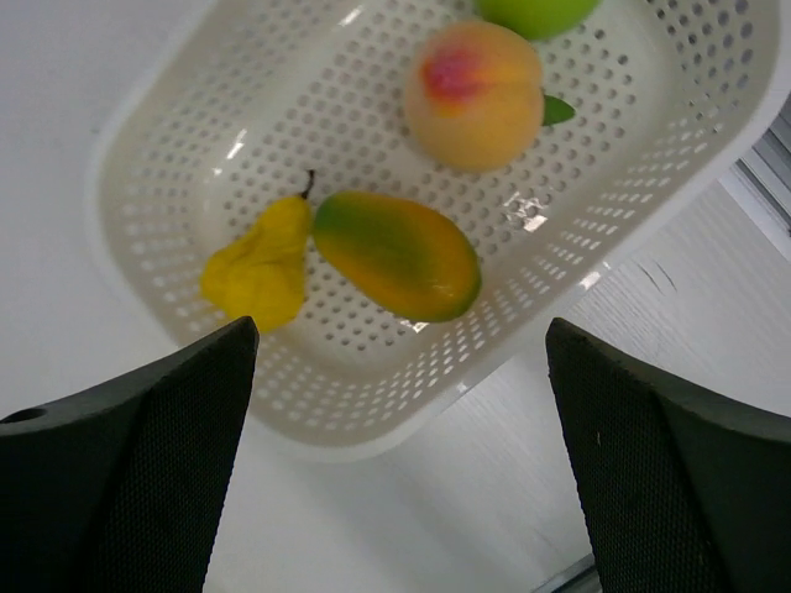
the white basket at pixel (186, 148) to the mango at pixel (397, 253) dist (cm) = 15
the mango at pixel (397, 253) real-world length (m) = 0.11
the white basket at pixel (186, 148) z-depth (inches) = 12
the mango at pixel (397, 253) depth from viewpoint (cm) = 27
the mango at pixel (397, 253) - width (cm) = 6
